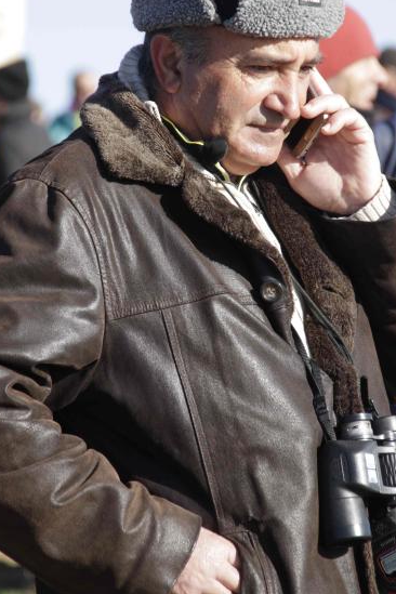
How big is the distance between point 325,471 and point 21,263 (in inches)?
25.2

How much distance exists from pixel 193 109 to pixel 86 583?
864mm

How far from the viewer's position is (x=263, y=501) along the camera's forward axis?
75.9 inches

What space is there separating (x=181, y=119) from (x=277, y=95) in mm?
184

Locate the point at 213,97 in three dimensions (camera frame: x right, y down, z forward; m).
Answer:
(0.03, -0.36, 2.08)

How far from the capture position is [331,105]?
2228 mm

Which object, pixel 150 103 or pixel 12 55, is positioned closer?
pixel 150 103

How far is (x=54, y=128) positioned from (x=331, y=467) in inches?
304

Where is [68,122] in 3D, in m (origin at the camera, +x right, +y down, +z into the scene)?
(-1.06, -1.43, 9.30)

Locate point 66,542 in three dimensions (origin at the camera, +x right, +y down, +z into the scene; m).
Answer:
(-0.21, 0.39, 1.82)

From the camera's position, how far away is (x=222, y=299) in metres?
1.99

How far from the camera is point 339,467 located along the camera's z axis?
1.99 metres

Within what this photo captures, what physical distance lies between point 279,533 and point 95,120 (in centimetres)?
79

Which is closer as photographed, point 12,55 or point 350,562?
point 350,562

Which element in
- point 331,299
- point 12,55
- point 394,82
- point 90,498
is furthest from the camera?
point 12,55

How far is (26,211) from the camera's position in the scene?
192 centimetres

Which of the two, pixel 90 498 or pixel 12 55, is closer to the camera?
pixel 90 498

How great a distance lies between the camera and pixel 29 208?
75.6 inches

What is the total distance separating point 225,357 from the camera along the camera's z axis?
196 cm

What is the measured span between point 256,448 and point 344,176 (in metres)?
0.65

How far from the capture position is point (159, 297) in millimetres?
1974

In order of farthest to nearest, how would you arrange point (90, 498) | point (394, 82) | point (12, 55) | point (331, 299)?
point (12, 55) > point (394, 82) > point (331, 299) > point (90, 498)

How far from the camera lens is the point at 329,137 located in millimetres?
2351
